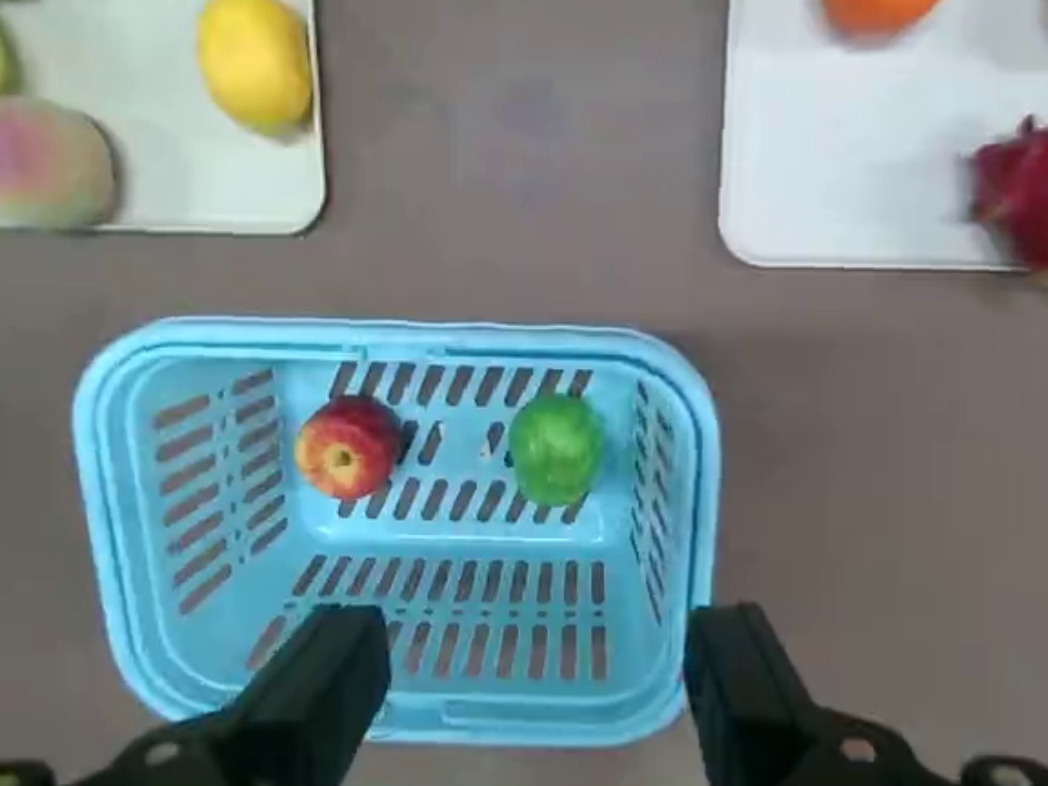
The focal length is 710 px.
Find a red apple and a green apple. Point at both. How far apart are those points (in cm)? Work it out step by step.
Red apple: at (350, 448), depth ≈ 47.1 cm
Green apple: at (555, 448), depth ≈ 46.1 cm
Gap across the image ≈ 13.8 cm
Depth gap = 47.1 - 46.1 = 1.0 cm
Distance = √(gap across the image² + depth gap²) = √(13.8² + 1.0²) = 13.8 cm
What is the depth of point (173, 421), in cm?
40.3
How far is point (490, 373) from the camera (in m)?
0.519
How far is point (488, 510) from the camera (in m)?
0.548
